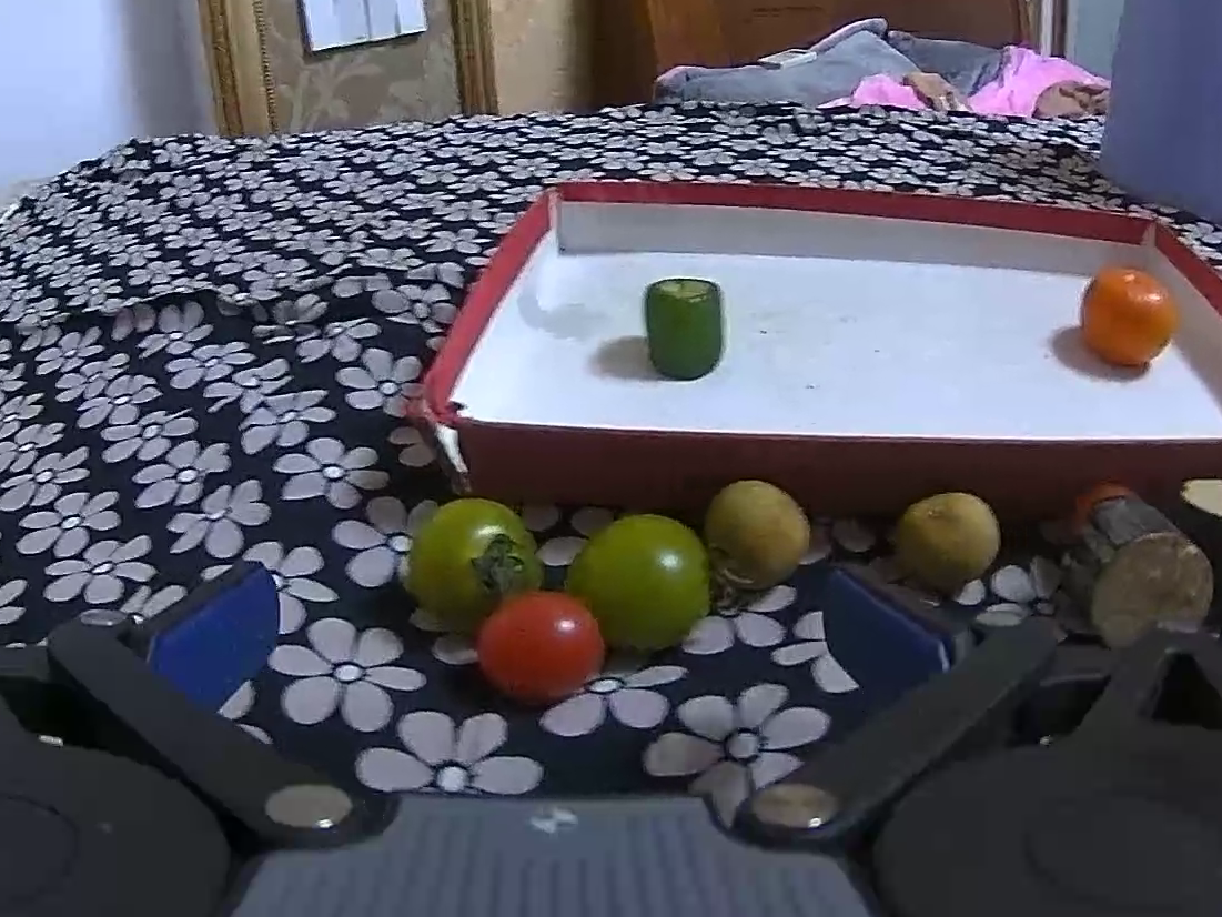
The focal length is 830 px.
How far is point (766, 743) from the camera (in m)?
0.16
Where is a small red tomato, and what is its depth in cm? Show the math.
Pixel: (543, 644)
Edge pixels: (489, 681), (590, 613)
Size in pixels = √((590 - 489)² + (681 - 613)²) = 122 px
Actual size ≈ 2.7 cm
Distance from the camera = focal length × actual size / size in pixels = 830 × 2.7 / 122 = 18.4 cm
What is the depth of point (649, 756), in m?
0.16
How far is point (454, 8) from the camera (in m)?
1.06
